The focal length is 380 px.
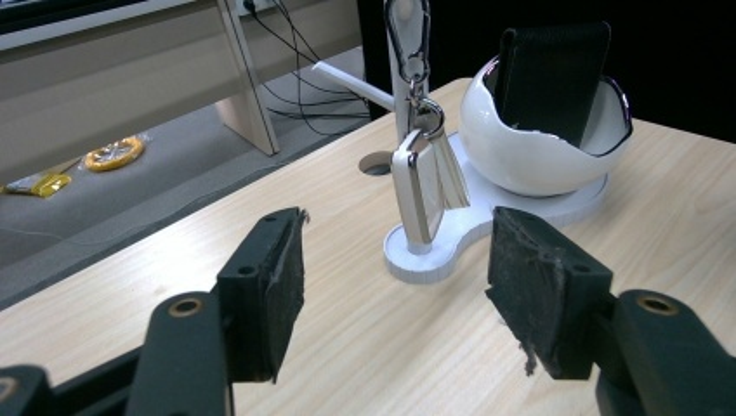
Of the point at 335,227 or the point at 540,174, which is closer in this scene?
the point at 540,174

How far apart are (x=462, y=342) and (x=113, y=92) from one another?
1.386m

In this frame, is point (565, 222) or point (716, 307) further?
point (565, 222)

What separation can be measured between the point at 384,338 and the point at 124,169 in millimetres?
1992

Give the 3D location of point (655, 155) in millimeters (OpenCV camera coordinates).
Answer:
(283, -51, 365)

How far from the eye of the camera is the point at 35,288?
126.9 centimetres

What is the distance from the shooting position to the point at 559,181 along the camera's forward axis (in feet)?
0.932

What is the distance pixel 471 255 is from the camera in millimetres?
304

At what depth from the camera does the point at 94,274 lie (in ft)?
1.142

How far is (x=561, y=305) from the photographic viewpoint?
72 millimetres

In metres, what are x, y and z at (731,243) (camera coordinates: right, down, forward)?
(0.272, 0.027, 0.278)

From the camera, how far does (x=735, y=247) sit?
0.903 feet

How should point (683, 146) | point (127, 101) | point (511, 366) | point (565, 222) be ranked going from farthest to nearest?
point (127, 101) > point (683, 146) > point (565, 222) > point (511, 366)

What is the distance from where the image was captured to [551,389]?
0.719 feet

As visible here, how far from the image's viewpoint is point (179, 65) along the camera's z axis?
4.187 feet

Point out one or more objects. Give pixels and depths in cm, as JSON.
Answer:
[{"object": "white bowl", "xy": [538, 156], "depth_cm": 27.1}, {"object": "silver key fob", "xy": [415, 196], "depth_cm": 24.1}]

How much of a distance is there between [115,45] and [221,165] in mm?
681

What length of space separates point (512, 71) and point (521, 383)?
0.213 metres
